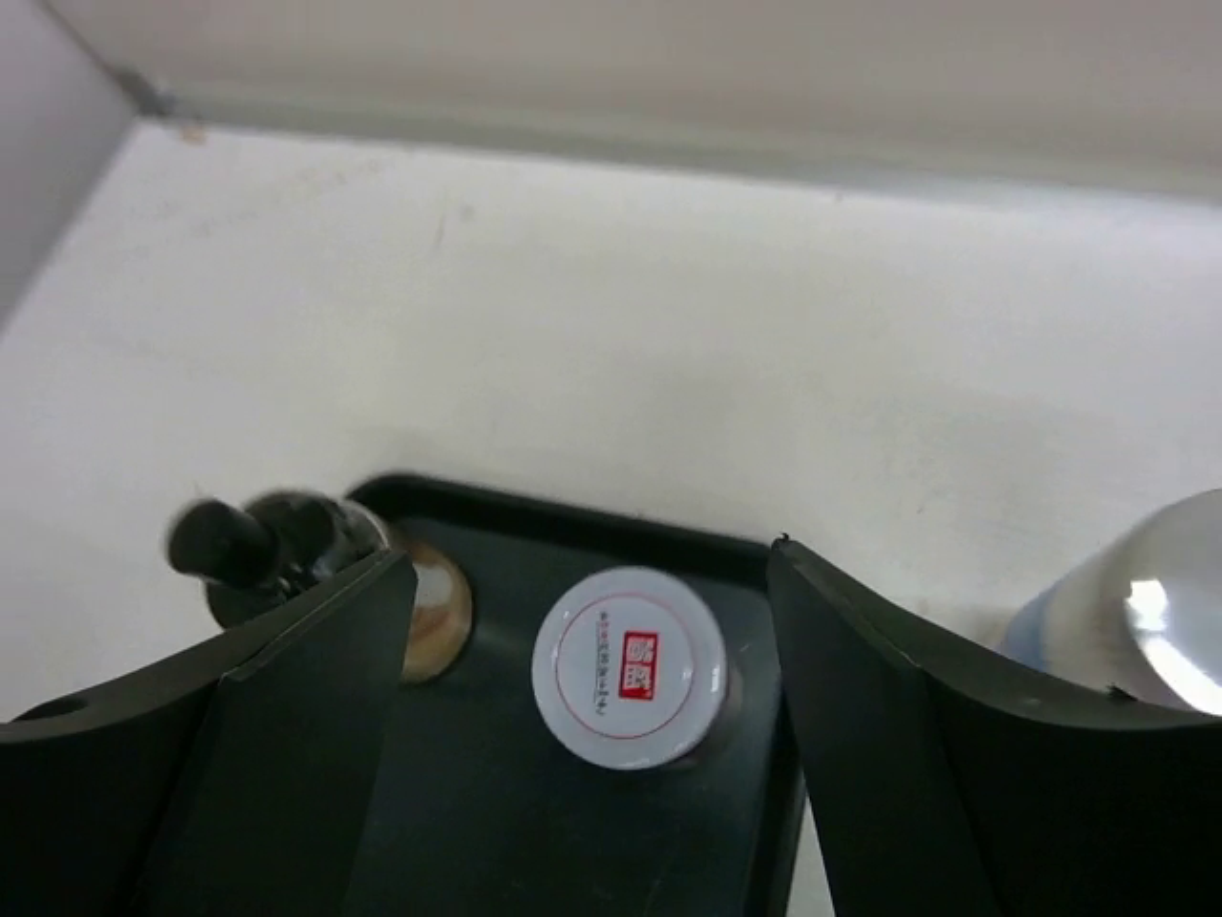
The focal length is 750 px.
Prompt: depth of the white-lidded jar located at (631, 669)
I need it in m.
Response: 0.232 metres

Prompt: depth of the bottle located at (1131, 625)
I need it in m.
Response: 0.164 metres

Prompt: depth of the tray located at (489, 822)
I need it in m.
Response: 0.315 metres

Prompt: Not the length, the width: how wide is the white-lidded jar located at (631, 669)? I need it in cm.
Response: 6.1 centimetres

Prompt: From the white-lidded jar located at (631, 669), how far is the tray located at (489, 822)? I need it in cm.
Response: 13.4 centimetres

